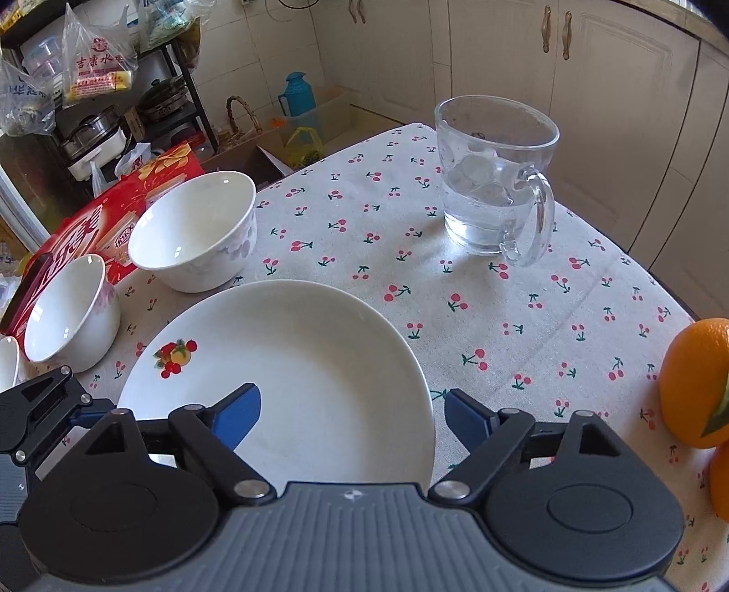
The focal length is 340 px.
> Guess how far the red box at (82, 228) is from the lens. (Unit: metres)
0.42 m
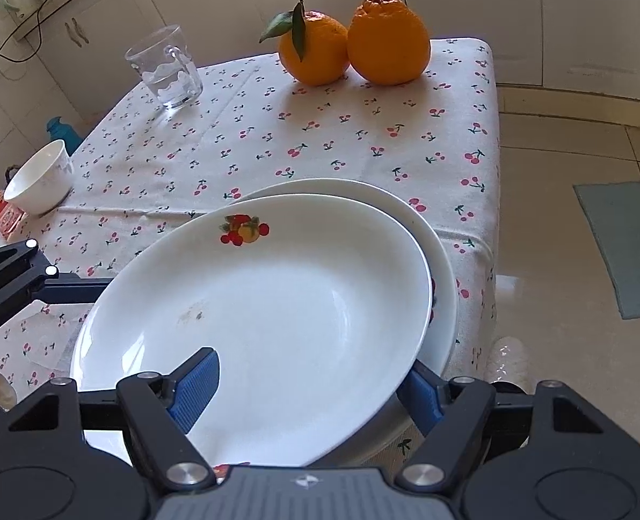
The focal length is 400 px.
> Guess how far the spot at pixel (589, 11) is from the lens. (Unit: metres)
0.71 m
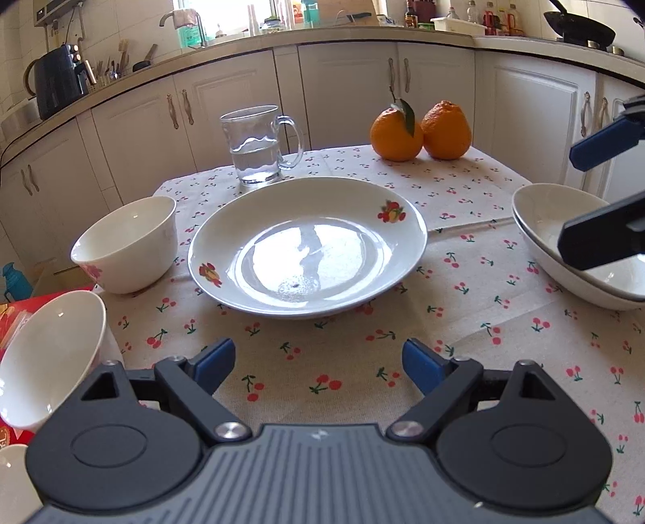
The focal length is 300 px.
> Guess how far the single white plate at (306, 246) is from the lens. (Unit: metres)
0.26 m
